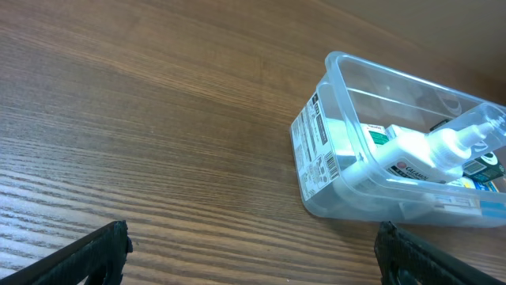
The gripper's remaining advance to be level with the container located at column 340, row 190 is 9.0 cm.
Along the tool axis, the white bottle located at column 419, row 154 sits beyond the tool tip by 9.5 cm.
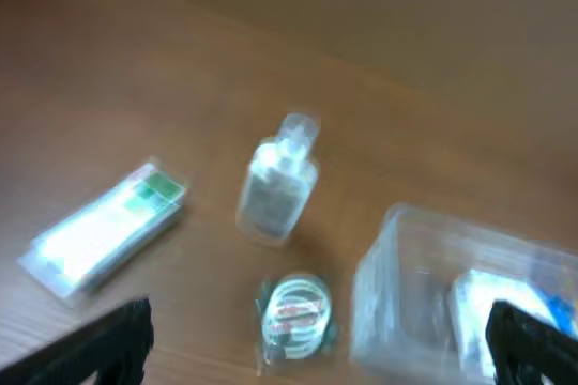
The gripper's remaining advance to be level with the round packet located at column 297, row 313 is 16.1 cm.
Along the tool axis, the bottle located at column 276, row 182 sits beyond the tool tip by 21.5 cm.
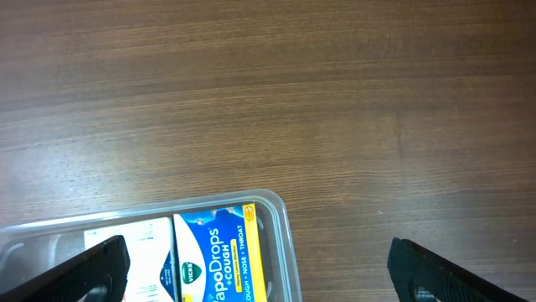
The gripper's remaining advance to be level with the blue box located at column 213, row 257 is 11.9 cm.
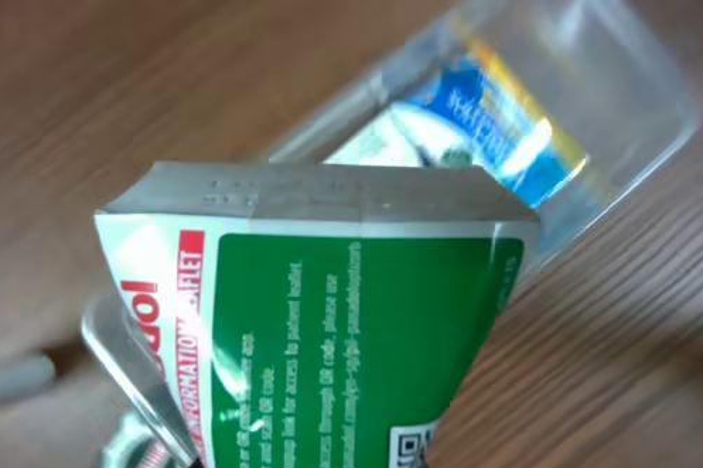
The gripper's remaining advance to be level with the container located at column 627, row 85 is 29.1 cm.
